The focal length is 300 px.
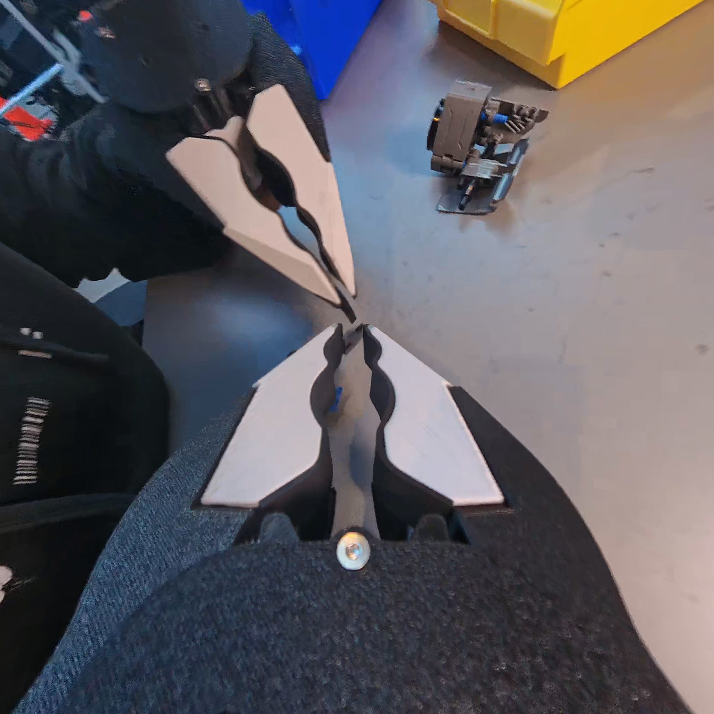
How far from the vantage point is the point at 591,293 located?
0.547 feet

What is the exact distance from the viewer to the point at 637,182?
180 mm

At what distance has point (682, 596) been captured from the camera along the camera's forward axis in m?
0.115

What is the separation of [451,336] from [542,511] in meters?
0.133

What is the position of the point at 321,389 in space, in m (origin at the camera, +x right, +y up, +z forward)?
(-0.012, -0.011, 0.098)

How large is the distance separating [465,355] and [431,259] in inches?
2.99

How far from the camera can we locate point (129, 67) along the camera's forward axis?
12.9 centimetres

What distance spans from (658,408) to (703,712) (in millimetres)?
107

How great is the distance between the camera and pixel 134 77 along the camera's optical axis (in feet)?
0.424

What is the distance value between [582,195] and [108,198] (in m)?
0.353

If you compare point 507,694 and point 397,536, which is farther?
point 397,536

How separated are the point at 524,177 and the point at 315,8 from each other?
0.255m

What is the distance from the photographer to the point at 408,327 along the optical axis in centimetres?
19.8

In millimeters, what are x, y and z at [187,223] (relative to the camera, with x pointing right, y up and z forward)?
(-157, 124, 277)

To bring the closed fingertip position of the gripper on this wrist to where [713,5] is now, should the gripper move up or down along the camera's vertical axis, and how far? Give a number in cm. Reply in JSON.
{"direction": "up", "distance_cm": 22.7}

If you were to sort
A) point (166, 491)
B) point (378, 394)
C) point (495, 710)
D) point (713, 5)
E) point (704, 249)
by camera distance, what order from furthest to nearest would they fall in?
point (713, 5)
point (704, 249)
point (378, 394)
point (166, 491)
point (495, 710)

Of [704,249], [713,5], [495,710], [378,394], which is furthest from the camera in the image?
[713,5]

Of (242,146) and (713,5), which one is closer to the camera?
(242,146)

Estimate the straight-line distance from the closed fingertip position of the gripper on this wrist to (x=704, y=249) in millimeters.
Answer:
185

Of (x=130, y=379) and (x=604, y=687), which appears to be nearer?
(x=604, y=687)

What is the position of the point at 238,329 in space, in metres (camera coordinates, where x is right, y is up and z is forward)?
(-0.099, 0.023, 0.250)

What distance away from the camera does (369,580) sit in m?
0.048

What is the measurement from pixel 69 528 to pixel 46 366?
0.098 m

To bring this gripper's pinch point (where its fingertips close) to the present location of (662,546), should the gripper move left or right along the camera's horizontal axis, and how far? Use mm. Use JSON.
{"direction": "right", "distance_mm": 124}

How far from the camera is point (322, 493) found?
0.246 feet

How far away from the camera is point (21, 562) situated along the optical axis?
0.147 metres

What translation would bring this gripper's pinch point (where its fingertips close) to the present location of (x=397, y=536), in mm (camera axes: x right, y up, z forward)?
(21, -107, 3)
